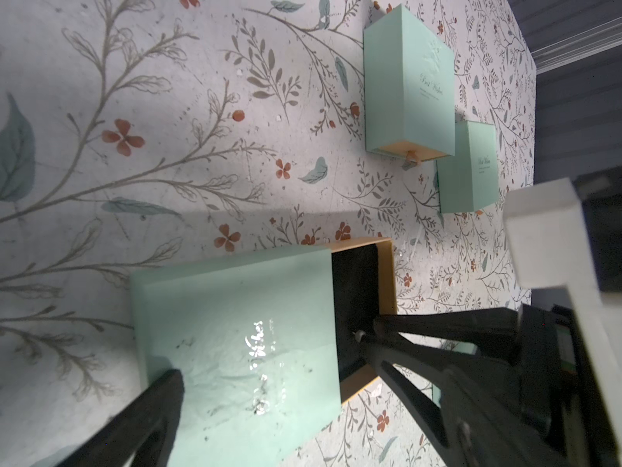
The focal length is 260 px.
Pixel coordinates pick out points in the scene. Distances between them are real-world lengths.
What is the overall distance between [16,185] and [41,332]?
1.98 inches

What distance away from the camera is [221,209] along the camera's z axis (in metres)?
0.139

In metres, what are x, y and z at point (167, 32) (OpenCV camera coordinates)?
(-0.067, -0.088, 0.122)

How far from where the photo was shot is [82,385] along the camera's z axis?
103 mm

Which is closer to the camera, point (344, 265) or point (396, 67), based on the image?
point (344, 265)

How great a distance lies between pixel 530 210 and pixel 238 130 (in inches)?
5.23

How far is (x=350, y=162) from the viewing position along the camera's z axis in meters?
0.204

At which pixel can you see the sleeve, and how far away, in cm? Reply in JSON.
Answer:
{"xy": [235, 339], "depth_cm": 10.5}

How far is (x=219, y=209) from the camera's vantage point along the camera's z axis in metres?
0.138

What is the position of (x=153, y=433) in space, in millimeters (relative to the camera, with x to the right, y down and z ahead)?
(-49, 58, 81)

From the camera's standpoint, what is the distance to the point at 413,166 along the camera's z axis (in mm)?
268

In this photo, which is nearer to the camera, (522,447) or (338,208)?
(522,447)

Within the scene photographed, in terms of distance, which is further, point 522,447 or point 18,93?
point 18,93

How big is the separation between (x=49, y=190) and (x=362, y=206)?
7.23 inches

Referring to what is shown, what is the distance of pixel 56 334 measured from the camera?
0.321 feet

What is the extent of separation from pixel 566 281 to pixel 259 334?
0.106 m

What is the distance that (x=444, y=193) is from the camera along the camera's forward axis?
302mm

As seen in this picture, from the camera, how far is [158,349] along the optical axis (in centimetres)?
8.8
